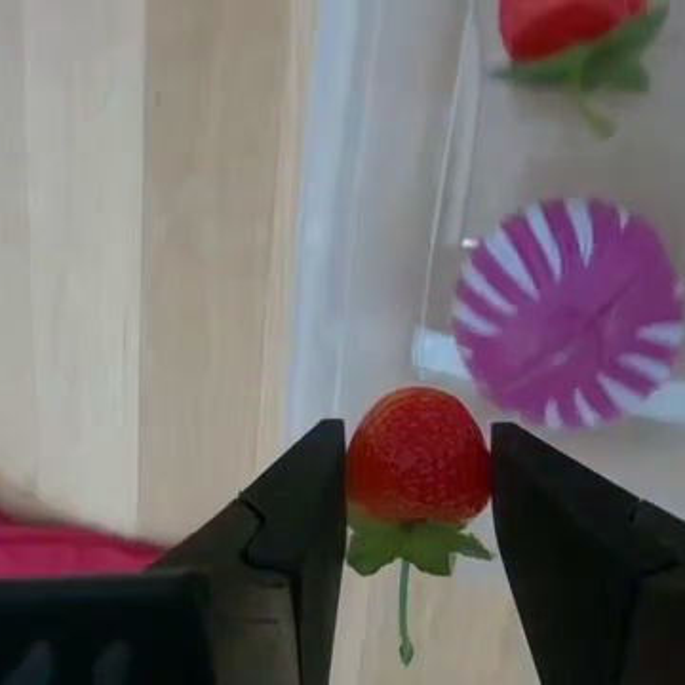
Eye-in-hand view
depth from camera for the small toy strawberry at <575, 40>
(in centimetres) 14 cm
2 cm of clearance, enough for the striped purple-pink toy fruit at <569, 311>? Nope
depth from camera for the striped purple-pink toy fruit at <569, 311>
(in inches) 5 in
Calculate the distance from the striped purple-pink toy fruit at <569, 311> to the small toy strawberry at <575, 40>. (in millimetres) 62 mm
